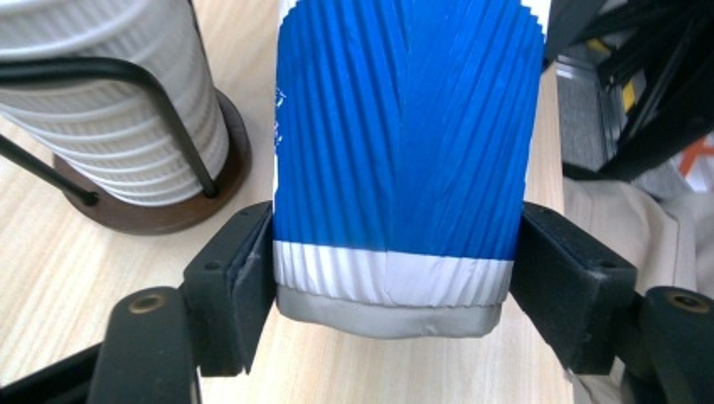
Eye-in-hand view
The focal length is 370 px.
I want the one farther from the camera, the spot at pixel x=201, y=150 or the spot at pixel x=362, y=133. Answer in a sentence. The spot at pixel x=201, y=150 is more distant.
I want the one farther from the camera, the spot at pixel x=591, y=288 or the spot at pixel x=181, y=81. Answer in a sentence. The spot at pixel x=181, y=81 is more distant.
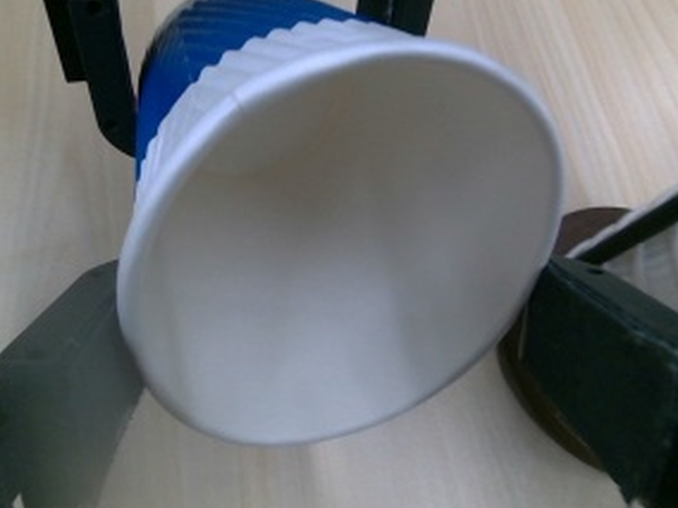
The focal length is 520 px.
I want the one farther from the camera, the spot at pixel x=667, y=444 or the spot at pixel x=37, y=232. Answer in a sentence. The spot at pixel x=37, y=232 is more distant.
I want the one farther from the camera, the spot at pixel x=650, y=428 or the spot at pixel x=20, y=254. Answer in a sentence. The spot at pixel x=20, y=254 is more distant.
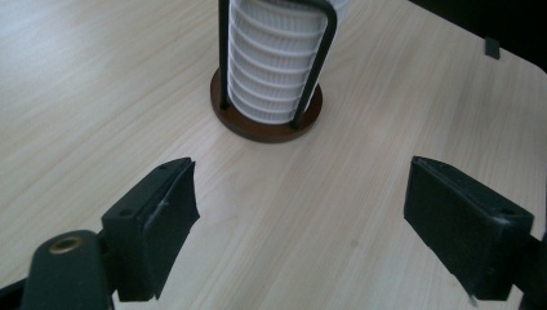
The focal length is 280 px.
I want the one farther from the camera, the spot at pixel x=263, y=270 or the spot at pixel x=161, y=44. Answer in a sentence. The spot at pixel x=161, y=44 is more distant.
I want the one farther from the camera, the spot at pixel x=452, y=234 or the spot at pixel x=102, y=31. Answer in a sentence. The spot at pixel x=102, y=31 is more distant.
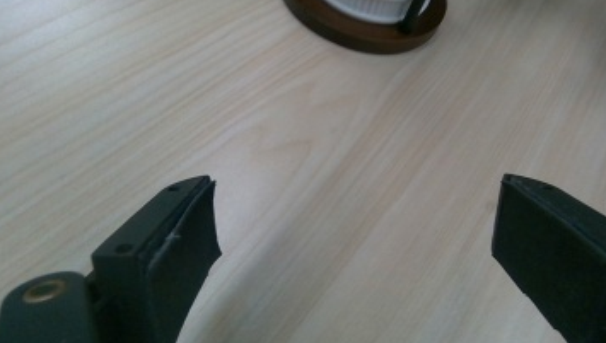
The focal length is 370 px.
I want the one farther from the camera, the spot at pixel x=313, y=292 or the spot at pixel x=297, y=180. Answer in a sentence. The spot at pixel x=297, y=180 is more distant.
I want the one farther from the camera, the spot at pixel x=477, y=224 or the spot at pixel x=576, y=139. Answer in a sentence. The spot at pixel x=576, y=139 is more distant.
